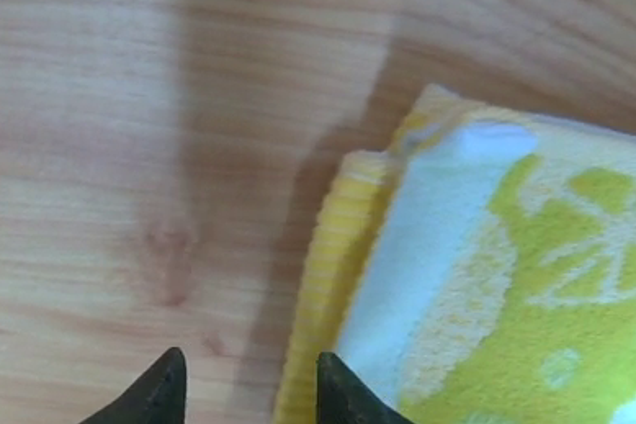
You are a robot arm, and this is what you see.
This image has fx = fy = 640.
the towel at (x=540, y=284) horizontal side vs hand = Right
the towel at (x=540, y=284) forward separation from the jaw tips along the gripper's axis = 0.8 in
